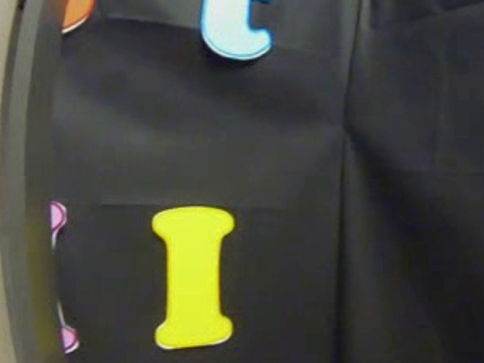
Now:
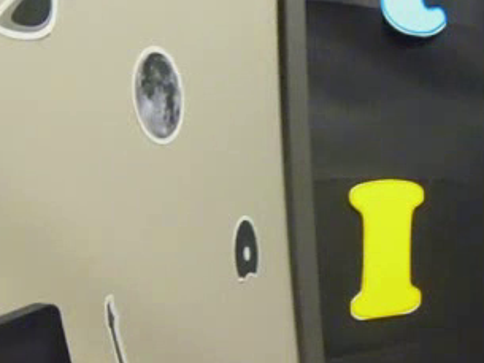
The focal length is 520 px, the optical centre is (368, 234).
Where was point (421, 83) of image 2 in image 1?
[238, 108]
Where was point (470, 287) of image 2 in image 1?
[286, 317]
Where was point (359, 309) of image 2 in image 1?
[164, 339]
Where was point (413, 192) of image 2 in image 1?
[222, 220]
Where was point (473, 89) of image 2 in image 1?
[295, 115]
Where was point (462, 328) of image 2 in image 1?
[278, 359]
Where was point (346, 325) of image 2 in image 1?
[149, 355]
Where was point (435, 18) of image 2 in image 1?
[259, 40]
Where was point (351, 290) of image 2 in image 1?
[155, 319]
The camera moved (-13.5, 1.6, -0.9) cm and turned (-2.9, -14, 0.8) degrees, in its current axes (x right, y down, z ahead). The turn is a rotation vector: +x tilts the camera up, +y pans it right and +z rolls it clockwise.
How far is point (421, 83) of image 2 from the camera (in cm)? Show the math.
In image 1: (238, 108)
Lens distortion: too large to triangulate
Depth by eye ≈ 108.4 cm
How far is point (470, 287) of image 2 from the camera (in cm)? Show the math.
In image 1: (286, 317)
Lens distortion: too large to triangulate
Depth by eye ≈ 121.7 cm
